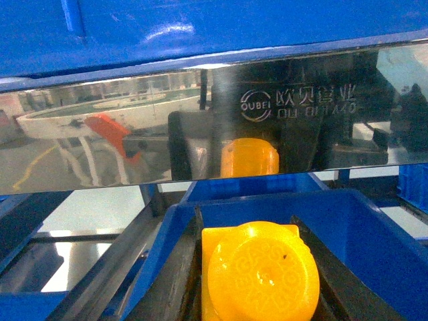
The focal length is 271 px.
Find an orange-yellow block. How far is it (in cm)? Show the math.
Pixel: (261, 274)
Opposite edges: (202, 270), (318, 270)
Size in the image = 318 - 202 = 116 px
Real size ≈ 3.1 cm
Distance from the camera = focal length * real size / size in the image = 271 * 3.1 / 116 = 7.2 cm
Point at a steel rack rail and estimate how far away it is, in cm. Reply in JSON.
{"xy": [301, 120], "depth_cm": 13.7}
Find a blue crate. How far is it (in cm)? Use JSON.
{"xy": [375, 228], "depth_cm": 42.6}
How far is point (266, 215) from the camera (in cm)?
53.0
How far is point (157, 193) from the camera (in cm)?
92.8
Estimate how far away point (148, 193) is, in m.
0.92
